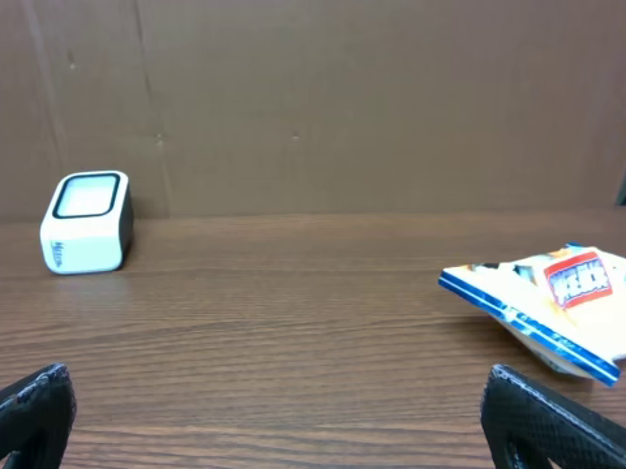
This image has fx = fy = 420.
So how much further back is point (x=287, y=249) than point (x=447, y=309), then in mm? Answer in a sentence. Behind point (x=447, y=309), at a greater camera distance, sits point (x=287, y=249), by 108 millimeters.
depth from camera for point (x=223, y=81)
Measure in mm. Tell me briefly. In camera coordinates, point (x=223, y=81) has a depth of 558 millimeters.
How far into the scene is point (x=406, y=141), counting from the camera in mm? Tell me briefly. The distance between the lens and point (x=406, y=141) is 608 millimeters.
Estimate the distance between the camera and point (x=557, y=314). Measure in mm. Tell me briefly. Along the camera's viewing axis, point (x=557, y=314) is 332 millimeters out.
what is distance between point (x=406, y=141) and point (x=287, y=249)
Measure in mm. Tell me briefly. The 3D distance between point (x=406, y=141) and point (x=287, y=249) comes to 233 millimeters.
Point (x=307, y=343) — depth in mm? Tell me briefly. By my estimate, point (x=307, y=343) is 377 millimeters from the camera.
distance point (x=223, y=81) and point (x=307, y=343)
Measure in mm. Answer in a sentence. Point (x=307, y=343) lies at a distance from point (x=223, y=81) of about 371 millimeters.
